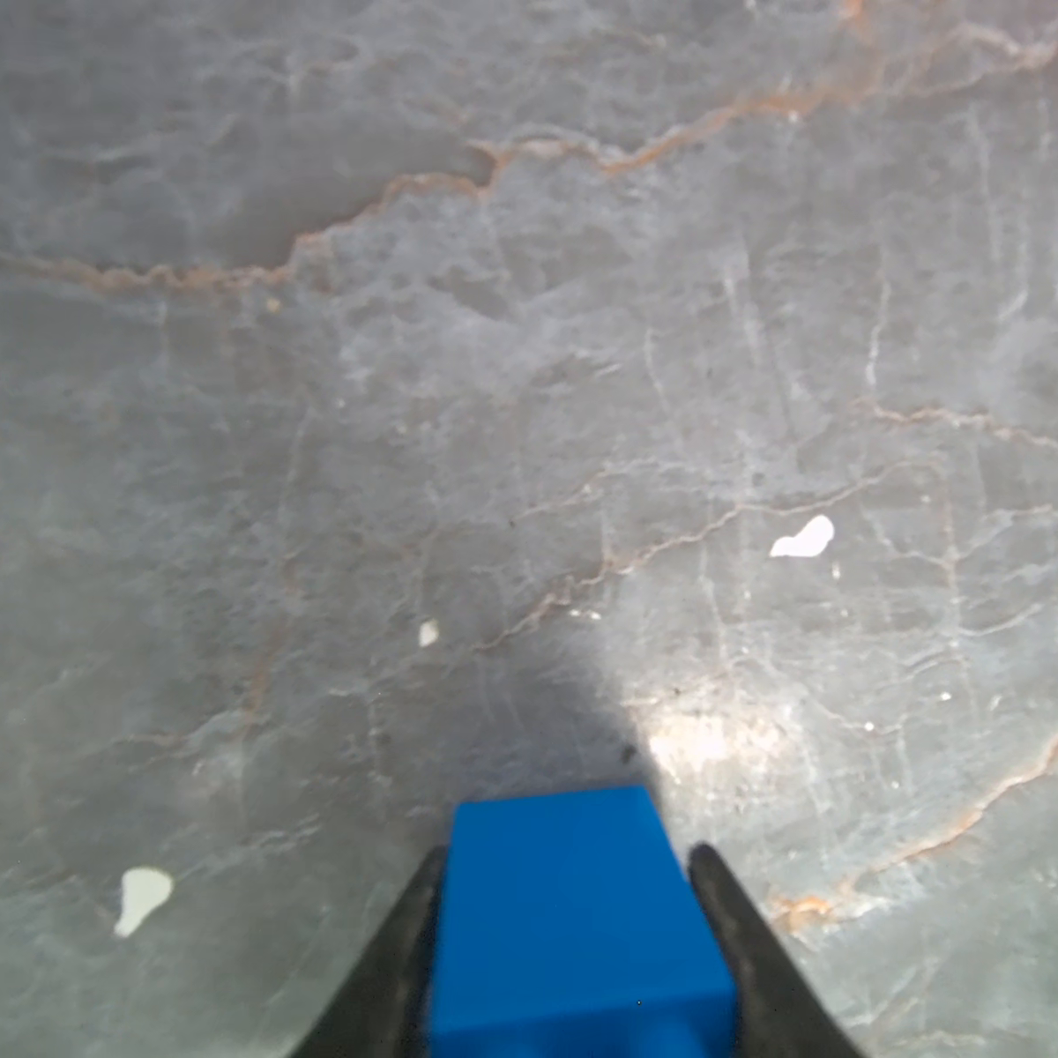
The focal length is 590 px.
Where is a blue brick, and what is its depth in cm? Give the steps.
Location: (576, 960)
Edges: (438, 922), (706, 922)
Span in pixels = 706 − 438 = 268 px
Actual span ≈ 3.2 cm
Depth = focal length × actual span / span in pixels = 590 × 3.2 / 268 = 7.0 cm
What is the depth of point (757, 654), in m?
0.103
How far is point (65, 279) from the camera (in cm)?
7.6
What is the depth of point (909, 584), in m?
0.107
